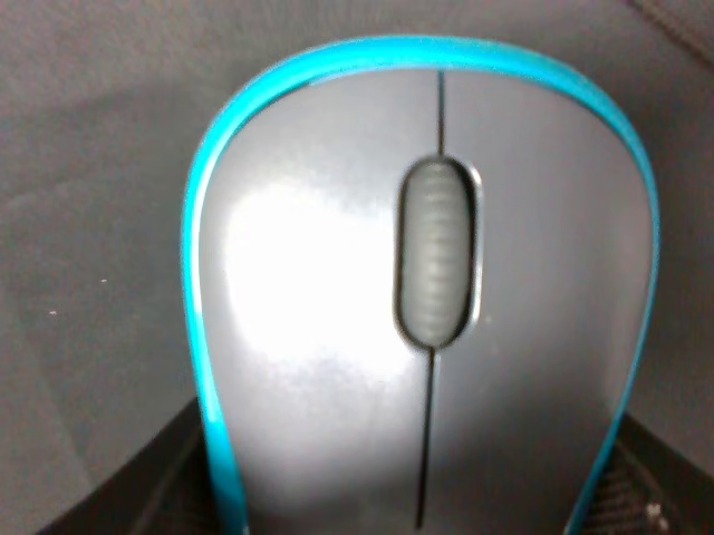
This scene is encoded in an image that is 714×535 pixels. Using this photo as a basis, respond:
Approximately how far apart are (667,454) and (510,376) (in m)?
0.029

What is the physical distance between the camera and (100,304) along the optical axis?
0.213m

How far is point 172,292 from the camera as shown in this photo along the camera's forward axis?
0.699 ft

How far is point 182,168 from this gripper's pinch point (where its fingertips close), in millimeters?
110

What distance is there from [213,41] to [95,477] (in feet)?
0.500

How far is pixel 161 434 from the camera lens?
103 millimetres

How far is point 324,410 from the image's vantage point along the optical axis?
84mm

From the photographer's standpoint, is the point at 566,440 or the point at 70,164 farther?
the point at 70,164

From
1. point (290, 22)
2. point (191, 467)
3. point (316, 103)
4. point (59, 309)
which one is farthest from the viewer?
point (59, 309)

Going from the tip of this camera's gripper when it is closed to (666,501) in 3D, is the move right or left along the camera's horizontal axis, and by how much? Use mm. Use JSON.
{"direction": "right", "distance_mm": 34}

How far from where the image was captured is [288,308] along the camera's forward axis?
8.0cm

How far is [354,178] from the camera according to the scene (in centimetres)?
7.7

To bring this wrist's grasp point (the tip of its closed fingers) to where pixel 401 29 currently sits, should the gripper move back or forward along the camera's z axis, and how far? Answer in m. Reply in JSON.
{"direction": "forward", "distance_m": 0.064}

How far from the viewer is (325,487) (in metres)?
0.087

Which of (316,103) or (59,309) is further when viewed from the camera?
(59,309)

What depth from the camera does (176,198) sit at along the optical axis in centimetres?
20.2

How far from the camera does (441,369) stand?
0.083 metres

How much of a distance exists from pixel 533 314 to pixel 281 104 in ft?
0.126

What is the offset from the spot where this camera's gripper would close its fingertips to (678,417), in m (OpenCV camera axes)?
(0.109, 0.022, 0.119)

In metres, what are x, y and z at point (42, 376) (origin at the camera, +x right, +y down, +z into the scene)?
(-0.103, 0.034, 0.221)

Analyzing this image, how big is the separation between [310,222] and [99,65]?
0.135m

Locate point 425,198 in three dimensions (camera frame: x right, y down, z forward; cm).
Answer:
(0.7, -0.8, 7.8)

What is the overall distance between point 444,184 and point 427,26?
12.4 cm

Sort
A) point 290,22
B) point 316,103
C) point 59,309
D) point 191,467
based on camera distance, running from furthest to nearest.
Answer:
1. point 59,309
2. point 290,22
3. point 191,467
4. point 316,103

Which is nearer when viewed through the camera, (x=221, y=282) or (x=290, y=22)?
(x=221, y=282)

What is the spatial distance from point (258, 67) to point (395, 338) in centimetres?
12.9

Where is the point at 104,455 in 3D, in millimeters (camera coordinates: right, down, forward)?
(-89, 63, 235)
